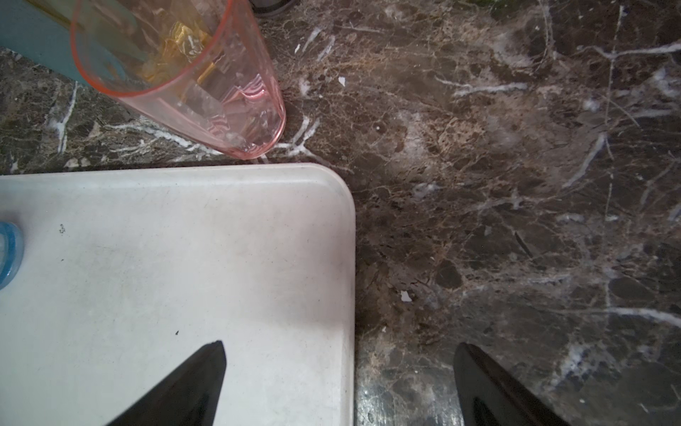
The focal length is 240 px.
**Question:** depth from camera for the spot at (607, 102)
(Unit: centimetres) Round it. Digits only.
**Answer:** 16

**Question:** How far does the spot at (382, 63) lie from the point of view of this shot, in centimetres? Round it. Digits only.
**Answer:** 19

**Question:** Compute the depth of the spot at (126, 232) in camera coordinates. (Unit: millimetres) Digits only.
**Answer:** 194

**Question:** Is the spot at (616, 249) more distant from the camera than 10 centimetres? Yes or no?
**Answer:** Yes.

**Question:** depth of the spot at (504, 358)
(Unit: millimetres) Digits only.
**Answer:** 143

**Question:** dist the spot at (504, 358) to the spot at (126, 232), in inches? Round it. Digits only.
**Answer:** 11

